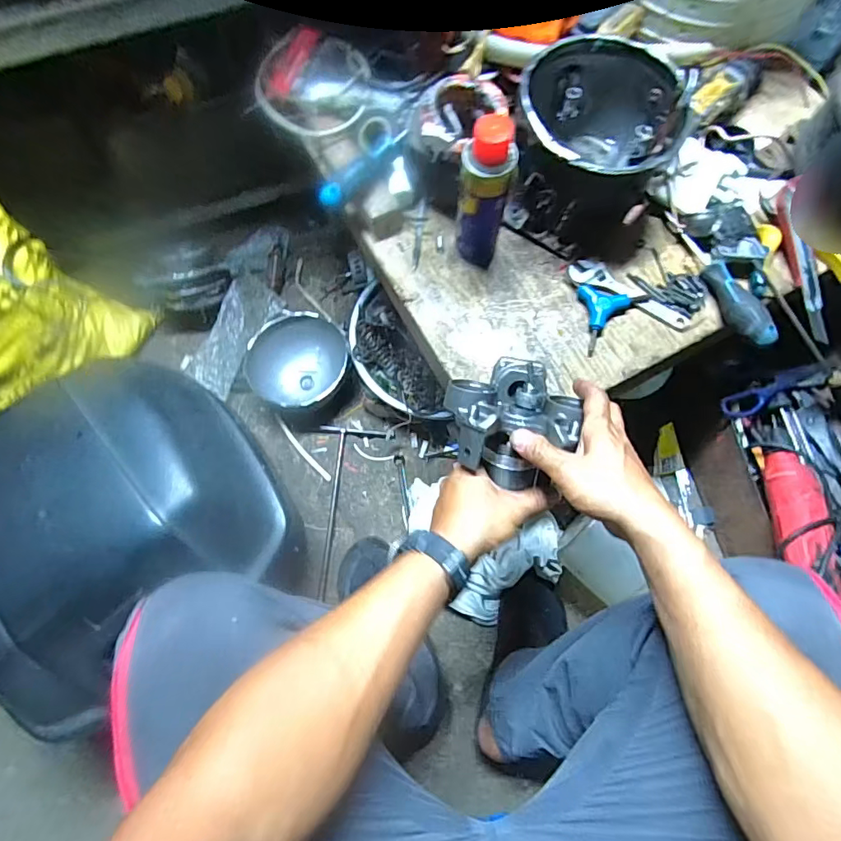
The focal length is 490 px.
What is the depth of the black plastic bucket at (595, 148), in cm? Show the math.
Edge pixels: (604, 34), (605, 261)
True size across the line of sight ≈ 25.9 cm
Size in the image = √((605 - 604)² + (261 - 34)²) = 227 px
Distance = focal length · true size / size in the image = 490 · 25.9 / 227 = 55.9 cm
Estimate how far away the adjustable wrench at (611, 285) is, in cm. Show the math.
Edge pixels: (568, 265), (691, 320)
True size across the line of sight ≈ 15.7 cm
Size in the image = √((691 - 568)² + (320 - 265)²) = 135 px
Distance = focal length · true size / size in the image = 490 · 15.7 / 135 = 57.0 cm
